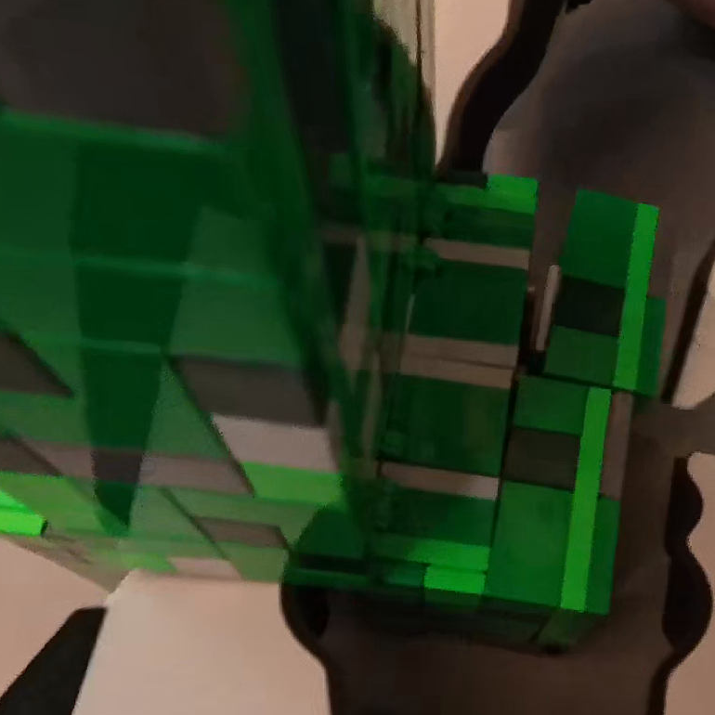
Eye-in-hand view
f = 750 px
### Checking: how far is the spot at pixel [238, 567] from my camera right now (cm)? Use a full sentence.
Looking through the camera, the spot at pixel [238, 567] is about 9.2 cm away.

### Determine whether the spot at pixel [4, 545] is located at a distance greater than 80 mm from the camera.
yes

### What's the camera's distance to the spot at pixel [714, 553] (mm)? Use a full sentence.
Measured from the camera, the spot at pixel [714, 553] is 90 mm away.

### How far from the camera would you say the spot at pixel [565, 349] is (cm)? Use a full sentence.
The spot at pixel [565, 349] lies at roughly 10.4 cm from the camera.

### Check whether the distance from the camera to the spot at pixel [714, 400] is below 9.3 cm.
no

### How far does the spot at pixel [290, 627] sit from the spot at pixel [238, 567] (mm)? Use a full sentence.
The straight-line distance between the spot at pixel [238, 567] and the spot at pixel [290, 627] is 10 mm.

